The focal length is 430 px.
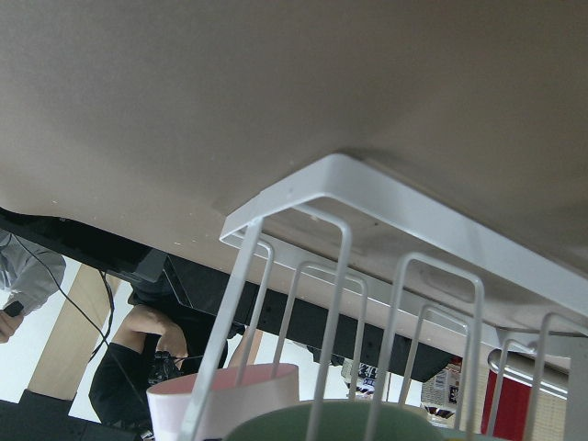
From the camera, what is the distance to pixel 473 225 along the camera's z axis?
0.469 ft

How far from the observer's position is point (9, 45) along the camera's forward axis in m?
0.129

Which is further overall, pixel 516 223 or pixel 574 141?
pixel 516 223

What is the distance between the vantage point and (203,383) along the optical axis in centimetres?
15.9

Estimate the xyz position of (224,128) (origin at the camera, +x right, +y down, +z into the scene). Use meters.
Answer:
(-0.023, -0.031, 0.139)

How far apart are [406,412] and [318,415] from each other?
4.0cm

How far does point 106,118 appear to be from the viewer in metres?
0.161

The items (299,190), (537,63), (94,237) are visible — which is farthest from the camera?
(94,237)

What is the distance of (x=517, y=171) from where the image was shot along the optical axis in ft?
0.368

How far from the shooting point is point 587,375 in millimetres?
248

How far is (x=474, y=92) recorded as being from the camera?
0.293ft

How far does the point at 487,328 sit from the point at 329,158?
0.786ft

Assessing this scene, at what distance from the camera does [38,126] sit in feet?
0.622

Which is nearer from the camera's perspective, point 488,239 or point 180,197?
point 488,239

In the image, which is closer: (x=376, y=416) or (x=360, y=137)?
(x=360, y=137)

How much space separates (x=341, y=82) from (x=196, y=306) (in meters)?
0.396

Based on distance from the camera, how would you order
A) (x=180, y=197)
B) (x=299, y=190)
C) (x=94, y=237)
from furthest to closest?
(x=94, y=237), (x=180, y=197), (x=299, y=190)

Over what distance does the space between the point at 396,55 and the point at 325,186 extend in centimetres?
4.6

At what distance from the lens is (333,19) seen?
3.24 inches

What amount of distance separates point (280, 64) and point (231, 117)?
35 millimetres

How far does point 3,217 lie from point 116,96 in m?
0.378

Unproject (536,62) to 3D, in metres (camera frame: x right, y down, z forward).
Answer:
(0.044, -0.029, 0.077)

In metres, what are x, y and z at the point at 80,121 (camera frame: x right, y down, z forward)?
(-0.085, -0.040, 0.170)
